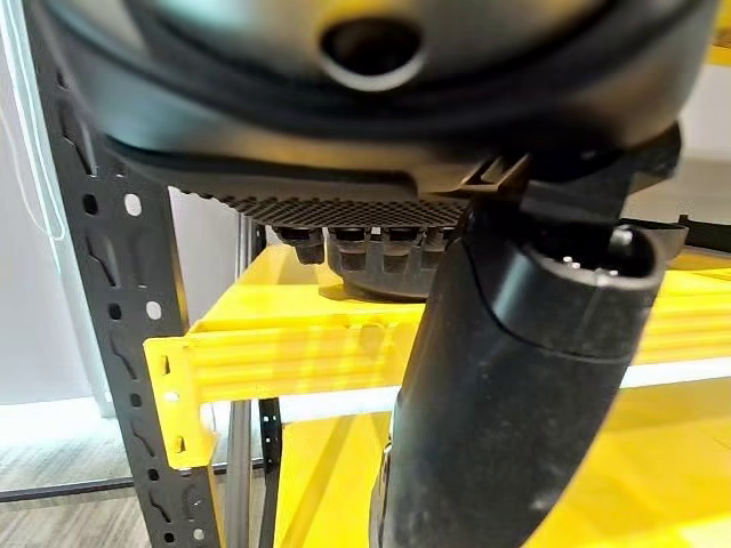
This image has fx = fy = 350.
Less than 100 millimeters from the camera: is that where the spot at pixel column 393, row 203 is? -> Yes
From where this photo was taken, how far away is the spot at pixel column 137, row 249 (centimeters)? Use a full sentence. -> The spot at pixel column 137, row 249 sits 22.3 centimeters from the camera.
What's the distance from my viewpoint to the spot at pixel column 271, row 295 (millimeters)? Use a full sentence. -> From the lens, the spot at pixel column 271, row 295 is about 305 millimeters away.
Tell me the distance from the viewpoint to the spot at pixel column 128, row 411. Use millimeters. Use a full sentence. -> The spot at pixel column 128, row 411 is at a depth of 255 millimeters.
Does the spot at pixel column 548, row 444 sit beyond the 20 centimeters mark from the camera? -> No
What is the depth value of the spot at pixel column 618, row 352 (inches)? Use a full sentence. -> The camera is separated from the spot at pixel column 618, row 352 by 2.4 inches.
